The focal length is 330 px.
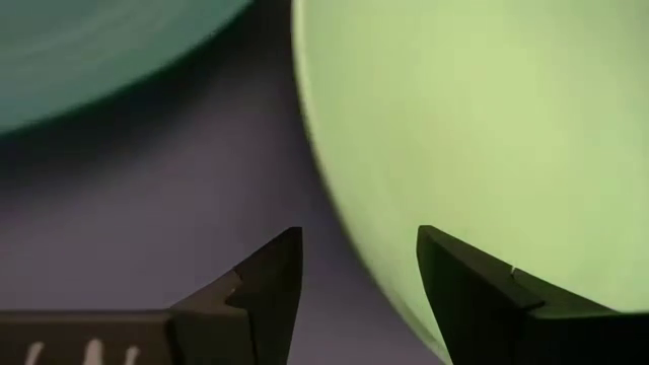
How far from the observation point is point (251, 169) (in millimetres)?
119

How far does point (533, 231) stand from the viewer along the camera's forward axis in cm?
15.3

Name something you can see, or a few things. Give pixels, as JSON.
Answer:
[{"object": "dark green plate", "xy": [92, 51]}]

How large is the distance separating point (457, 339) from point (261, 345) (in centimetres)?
4.7

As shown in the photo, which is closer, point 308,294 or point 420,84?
point 308,294

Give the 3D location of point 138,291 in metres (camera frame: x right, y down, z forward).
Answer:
(-0.058, 0.032, 0.099)

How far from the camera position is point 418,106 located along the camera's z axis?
0.472 feet

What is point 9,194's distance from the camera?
9.1cm

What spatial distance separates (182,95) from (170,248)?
2.06 inches

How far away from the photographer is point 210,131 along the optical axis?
4.54 inches

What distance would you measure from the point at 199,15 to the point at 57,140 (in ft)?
0.189

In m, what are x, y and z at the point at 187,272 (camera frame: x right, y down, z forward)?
(-0.045, 0.028, 0.105)

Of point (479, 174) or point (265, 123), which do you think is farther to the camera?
point (479, 174)

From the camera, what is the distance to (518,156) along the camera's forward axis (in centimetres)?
16.0

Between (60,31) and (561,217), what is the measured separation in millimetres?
214

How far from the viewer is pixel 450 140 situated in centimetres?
14.8

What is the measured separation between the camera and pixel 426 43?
152 mm

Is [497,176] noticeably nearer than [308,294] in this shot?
No
